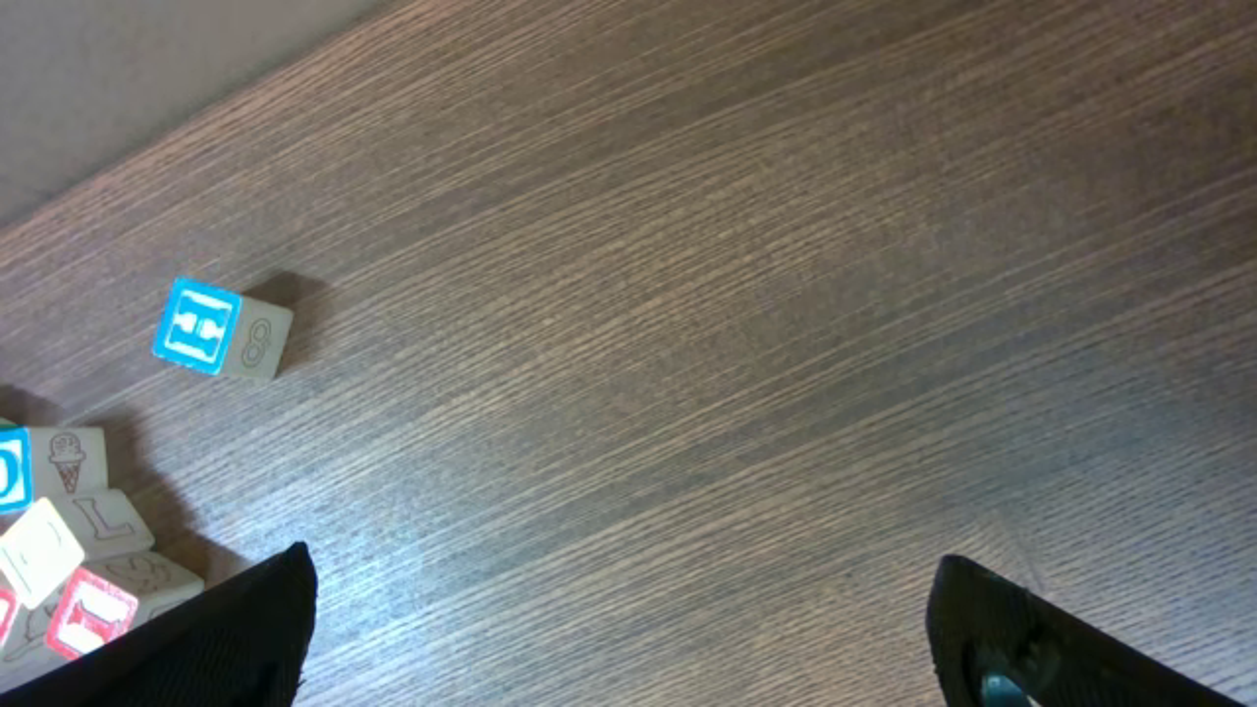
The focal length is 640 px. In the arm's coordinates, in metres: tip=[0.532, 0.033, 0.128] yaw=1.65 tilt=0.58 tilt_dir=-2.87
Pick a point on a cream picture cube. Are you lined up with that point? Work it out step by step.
Cream picture cube: at (103, 519)
Spot straight below the gripper: (670, 504)
Offset right in the picture ≈ -0.216 m
Offset up in the picture ≈ -0.010 m
Picture right, in the arm's axes = (cos(yaw), sin(yaw)) = (cos(1.65), sin(1.65)) = (-0.079, 0.997)
Picture up, in the arm's axes = (-sin(yaw), cos(yaw)) = (-0.997, -0.079)
Move = offset right · picture right + offset up · picture up = -0.216 · (-0.079, 0.997) + (-0.010) · (-0.997, -0.079) = (0.027, -0.215) m
Goal = tip + move = (0.532, 0.033) + (0.027, -0.215) = (0.559, -0.182) m
Distance to move = √(0.027² + (-0.215)²) = 0.217 m
Lined up (within 0.02 m)? 0.217 ≥ 0.02, so no
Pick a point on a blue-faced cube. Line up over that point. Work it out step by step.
Blue-faced cube: at (220, 336)
Spot straight below the gripper: (670, 504)
Offset right in the picture ≈ -0.160 m
Offset up in the picture ≈ 0.058 m
Picture right, in the arm's axes = (cos(yaw), sin(yaw)) = (cos(1.65), sin(1.65)) = (-0.079, 0.997)
Picture up, in the arm's axes = (-sin(yaw), cos(yaw)) = (-0.997, -0.079)
Move = offset right · picture right + offset up · picture up = -0.160 · (-0.079, 0.997) + 0.058 · (-0.997, -0.079) = (-0.045, -0.164) m
Goal = tip + move = (0.532, 0.033) + (-0.045, -0.164) = (0.487, -0.131) m
Distance to move = √((-0.045)² + (-0.164)²) = 0.170 m
Lined up before the move (within 0.02 m)? 0.170 ≥ 0.02, so no
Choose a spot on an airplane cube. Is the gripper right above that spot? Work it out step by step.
Airplane cube: at (124, 590)
Spot straight below the gripper: (670, 504)
Offset right in the picture ≈ -0.192 m
Offset up in the picture ≈ -0.033 m
Picture right, in the arm's axes = (cos(yaw), sin(yaw)) = (cos(1.65), sin(1.65)) = (-0.079, 0.997)
Picture up, in the arm's axes = (-sin(yaw), cos(yaw)) = (-0.997, -0.079)
Move = offset right · picture right + offset up · picture up = -0.192 · (-0.079, 0.997) + (-0.033) · (-0.997, -0.079) = (0.048, -0.189) m
Goal = tip + move = (0.532, 0.033) + (0.048, -0.189) = (0.580, -0.156) m
Distance to move = √(0.048² + (-0.189)²) = 0.195 m
Lined up (within 0.02 m)? 0.195 ≥ 0.02, so no
